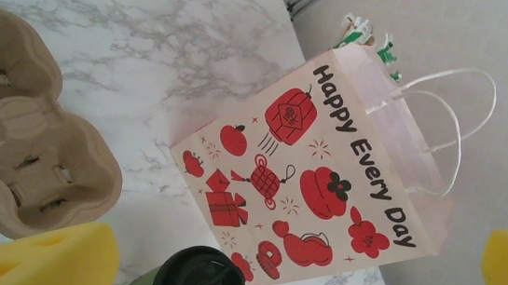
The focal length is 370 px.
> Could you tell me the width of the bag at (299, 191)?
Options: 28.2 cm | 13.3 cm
28.2 cm
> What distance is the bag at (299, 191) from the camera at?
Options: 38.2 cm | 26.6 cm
38.2 cm
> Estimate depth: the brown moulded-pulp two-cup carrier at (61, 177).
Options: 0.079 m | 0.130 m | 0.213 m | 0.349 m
0.349 m
